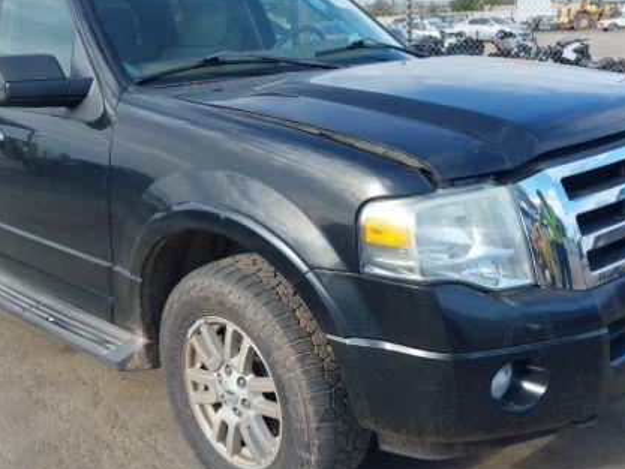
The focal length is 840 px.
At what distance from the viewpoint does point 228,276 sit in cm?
279

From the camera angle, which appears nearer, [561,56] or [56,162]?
[56,162]

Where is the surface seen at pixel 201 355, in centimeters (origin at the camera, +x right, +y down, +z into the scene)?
(-40, 43, 298)

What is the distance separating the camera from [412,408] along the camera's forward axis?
245cm

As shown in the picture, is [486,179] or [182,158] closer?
[486,179]

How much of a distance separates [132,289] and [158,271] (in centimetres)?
13

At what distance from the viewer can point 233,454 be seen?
2996 mm

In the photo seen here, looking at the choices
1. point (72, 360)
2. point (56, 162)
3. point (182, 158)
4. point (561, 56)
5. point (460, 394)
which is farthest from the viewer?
point (561, 56)

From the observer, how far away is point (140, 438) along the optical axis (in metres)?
3.48

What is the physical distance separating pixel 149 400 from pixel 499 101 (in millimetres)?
2091

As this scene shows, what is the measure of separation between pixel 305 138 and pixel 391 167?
0.33 m

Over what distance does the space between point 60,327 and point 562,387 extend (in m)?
2.11

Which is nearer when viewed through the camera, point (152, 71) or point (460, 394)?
point (460, 394)

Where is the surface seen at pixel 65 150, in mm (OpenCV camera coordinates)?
(-995, -338, 3336)

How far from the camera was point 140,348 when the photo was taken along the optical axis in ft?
10.7

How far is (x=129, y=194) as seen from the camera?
3.06 metres

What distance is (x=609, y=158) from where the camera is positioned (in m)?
2.69

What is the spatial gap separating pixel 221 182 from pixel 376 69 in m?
1.05

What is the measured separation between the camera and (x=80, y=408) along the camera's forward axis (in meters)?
3.77

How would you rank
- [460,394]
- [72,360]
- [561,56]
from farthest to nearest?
[561,56] > [72,360] > [460,394]

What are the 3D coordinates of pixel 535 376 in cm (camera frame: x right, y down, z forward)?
(65, 41, 247)

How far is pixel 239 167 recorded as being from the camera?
268 cm

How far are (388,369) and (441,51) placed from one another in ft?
38.6
